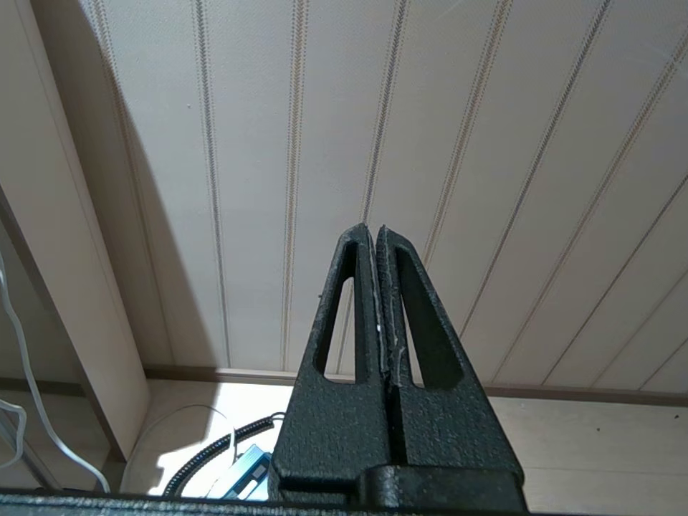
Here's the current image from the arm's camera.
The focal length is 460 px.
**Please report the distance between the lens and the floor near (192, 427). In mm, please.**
975 mm

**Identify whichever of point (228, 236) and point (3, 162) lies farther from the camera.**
Point (228, 236)

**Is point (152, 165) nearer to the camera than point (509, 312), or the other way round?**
Point (152, 165)

